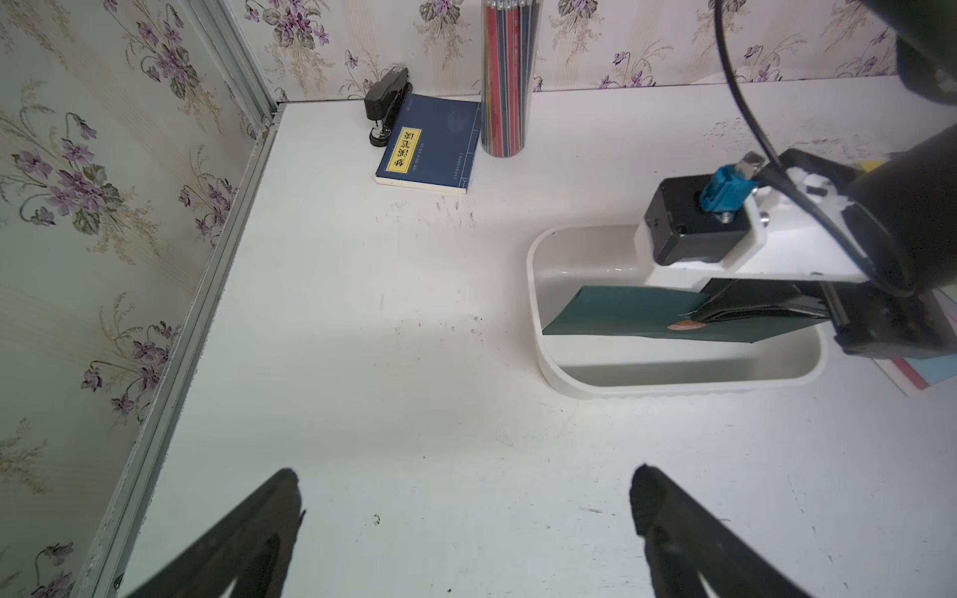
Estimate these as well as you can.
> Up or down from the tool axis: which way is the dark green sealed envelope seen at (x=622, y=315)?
down
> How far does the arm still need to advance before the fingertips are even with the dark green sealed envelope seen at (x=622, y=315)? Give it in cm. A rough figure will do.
~20 cm
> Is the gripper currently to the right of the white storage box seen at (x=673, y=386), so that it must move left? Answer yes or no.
no
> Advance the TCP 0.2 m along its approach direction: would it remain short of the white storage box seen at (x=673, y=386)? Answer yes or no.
no
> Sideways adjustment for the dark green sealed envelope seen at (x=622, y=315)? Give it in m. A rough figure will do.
right: 0.13 m
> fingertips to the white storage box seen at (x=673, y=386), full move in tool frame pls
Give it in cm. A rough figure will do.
right: 18 cm; down: 12 cm; forward: 17 cm
